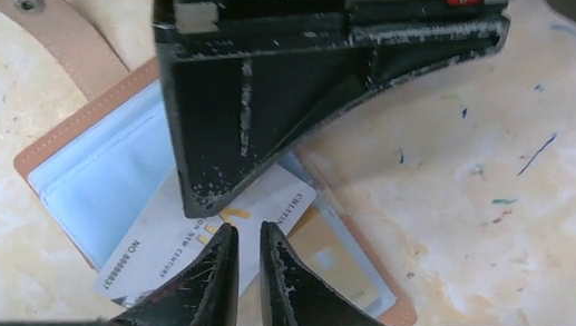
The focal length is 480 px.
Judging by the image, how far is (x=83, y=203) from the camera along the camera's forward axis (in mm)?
189

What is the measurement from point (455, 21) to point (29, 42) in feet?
0.546

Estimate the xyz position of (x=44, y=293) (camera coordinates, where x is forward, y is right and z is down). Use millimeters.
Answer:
(205, -107, 57)

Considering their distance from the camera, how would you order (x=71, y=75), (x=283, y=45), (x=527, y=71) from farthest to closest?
(x=527, y=71), (x=71, y=75), (x=283, y=45)

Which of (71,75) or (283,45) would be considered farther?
(71,75)

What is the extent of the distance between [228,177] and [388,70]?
65 millimetres

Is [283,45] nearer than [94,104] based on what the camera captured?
Yes

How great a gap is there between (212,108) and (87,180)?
0.248ft

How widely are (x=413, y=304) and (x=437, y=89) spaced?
0.319ft

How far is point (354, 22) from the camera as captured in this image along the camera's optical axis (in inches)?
5.01

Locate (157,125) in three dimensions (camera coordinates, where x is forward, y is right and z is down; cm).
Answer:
(19.1, -5.2, -1.5)

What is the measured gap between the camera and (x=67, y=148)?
0.627ft

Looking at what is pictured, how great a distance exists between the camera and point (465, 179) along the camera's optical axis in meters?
0.220

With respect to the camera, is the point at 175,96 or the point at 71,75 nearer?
the point at 175,96

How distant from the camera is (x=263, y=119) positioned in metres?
0.155

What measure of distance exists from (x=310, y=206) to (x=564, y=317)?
0.435 ft

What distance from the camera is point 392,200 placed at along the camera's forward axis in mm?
217

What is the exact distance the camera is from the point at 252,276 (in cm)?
20.5

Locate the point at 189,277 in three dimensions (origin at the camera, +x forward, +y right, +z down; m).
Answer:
(0.098, -0.020, 0.024)

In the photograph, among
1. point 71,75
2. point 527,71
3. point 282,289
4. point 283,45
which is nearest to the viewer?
point 282,289

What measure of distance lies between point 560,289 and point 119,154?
0.208 meters

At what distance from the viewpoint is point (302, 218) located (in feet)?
0.695

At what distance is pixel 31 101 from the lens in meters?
0.198
